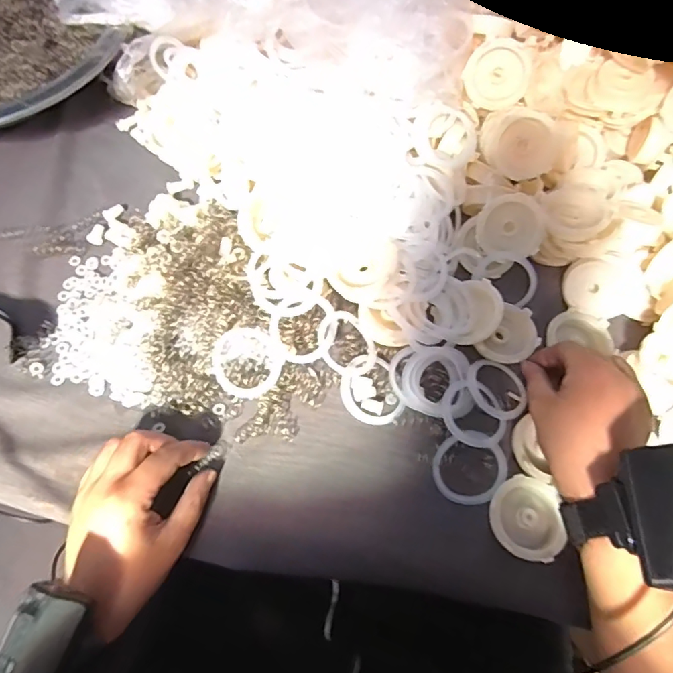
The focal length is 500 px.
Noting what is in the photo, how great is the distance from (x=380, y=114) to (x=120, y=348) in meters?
0.289

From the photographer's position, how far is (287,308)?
0.382m

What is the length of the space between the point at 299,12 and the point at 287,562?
0.435m

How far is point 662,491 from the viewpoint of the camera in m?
0.258

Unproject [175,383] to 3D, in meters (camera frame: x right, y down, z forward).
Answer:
(-0.122, 0.036, 0.377)

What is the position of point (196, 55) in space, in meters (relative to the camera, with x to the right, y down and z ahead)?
(-0.125, -0.251, 0.444)

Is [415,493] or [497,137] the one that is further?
[497,137]

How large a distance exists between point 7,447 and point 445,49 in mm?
451

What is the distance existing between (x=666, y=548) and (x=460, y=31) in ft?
1.383

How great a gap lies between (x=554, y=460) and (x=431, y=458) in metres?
0.086

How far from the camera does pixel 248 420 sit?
38.2cm

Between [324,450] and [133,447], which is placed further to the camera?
[324,450]

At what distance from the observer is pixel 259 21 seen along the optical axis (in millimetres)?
413

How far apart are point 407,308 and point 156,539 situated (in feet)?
0.779

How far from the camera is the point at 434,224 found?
40.7cm

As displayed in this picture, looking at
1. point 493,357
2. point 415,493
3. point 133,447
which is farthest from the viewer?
point 493,357

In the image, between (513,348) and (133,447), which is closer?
(133,447)

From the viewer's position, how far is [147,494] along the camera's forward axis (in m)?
0.305

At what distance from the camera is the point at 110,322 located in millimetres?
400

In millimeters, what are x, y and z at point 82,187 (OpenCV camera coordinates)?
(-235, -138, 460)

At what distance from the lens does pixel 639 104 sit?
43.8 centimetres

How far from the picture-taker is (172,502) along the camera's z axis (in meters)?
0.335

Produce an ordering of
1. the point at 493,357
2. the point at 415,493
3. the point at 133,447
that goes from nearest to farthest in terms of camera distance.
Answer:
the point at 133,447 → the point at 415,493 → the point at 493,357
